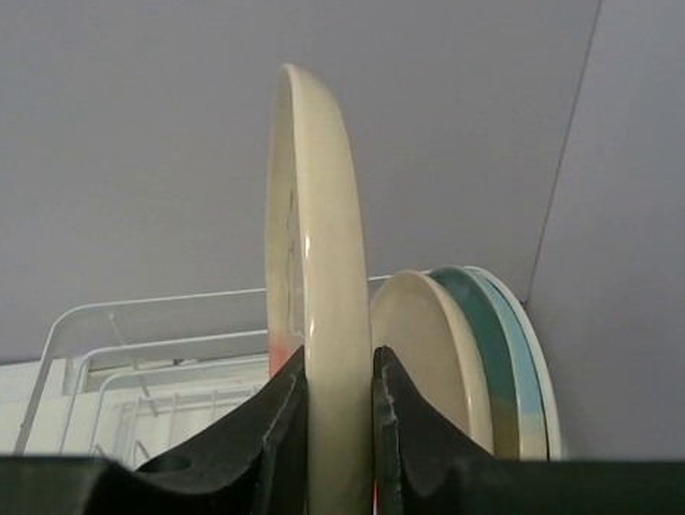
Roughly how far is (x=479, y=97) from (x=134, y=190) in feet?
0.814

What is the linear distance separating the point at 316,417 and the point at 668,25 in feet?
0.970

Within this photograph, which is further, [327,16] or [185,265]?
[185,265]

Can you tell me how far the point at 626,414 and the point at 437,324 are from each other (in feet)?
0.603

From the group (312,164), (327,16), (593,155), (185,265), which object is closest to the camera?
(312,164)

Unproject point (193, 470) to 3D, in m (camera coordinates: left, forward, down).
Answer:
(0.019, 0.071, 0.026)

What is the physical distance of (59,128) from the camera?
14.88 inches

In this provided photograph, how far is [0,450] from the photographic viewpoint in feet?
1.497

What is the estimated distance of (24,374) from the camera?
0.522 m

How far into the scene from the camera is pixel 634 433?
36.0 centimetres

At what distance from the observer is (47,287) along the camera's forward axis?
474 mm

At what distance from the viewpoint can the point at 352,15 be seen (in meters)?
0.346

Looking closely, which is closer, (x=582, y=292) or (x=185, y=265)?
(x=582, y=292)

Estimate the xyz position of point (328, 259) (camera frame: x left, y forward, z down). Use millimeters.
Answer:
(3, 115, 1)

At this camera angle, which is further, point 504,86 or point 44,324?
point 44,324

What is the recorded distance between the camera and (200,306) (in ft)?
1.646

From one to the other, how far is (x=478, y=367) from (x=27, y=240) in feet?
1.165

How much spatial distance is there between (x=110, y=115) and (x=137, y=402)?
23.5cm

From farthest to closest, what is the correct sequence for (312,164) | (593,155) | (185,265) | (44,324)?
(44,324) > (185,265) > (593,155) > (312,164)

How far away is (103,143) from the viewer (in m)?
0.388

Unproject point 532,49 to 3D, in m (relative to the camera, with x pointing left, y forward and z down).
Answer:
(-0.122, 0.370, -0.133)

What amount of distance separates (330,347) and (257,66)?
289 mm

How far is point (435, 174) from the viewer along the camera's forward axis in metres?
0.431
